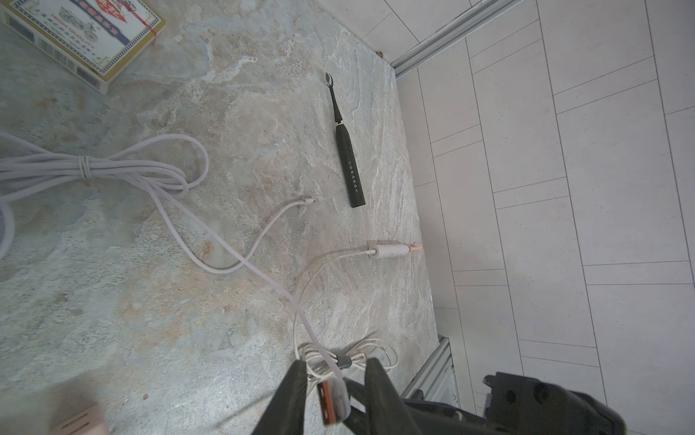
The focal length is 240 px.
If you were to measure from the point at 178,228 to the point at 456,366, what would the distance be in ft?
2.40

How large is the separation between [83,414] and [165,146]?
0.20 metres

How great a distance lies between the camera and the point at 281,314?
29.6cm

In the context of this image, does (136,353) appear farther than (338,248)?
No

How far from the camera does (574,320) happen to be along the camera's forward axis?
501 mm

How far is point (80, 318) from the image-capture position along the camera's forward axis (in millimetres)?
174

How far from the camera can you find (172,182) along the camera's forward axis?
22.8 centimetres

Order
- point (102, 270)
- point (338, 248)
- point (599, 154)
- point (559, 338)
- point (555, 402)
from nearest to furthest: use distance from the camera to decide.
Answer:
point (555, 402)
point (102, 270)
point (338, 248)
point (599, 154)
point (559, 338)

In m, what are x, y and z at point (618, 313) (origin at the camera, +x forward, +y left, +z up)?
(0.460, -0.534, -0.150)

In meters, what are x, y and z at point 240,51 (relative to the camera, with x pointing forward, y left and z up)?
(0.301, 0.121, 0.206)

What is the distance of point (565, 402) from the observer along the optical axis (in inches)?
4.06

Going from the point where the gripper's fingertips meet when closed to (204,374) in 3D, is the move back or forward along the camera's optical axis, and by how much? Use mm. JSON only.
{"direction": "forward", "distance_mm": 131}

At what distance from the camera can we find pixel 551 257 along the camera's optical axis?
0.51 m

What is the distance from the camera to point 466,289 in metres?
0.63

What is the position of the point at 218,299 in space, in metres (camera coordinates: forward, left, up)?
(0.244, 0.120, -0.067)

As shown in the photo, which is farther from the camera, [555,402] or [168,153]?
[168,153]

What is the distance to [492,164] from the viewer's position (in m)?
0.56

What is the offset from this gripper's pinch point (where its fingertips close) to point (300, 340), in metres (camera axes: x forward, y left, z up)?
(0.217, 0.048, -0.085)

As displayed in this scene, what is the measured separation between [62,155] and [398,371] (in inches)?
20.94

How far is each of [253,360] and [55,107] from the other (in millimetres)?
261

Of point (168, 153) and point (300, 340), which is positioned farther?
point (300, 340)

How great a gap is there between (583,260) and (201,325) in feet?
2.20

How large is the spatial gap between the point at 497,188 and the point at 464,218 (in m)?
0.09

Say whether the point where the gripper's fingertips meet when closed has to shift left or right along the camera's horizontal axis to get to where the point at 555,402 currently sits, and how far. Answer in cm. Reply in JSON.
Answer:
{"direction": "right", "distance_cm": 9.4}

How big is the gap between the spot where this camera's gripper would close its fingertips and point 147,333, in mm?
191

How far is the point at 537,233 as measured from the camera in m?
0.53

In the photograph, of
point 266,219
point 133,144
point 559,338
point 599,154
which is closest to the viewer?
point 133,144
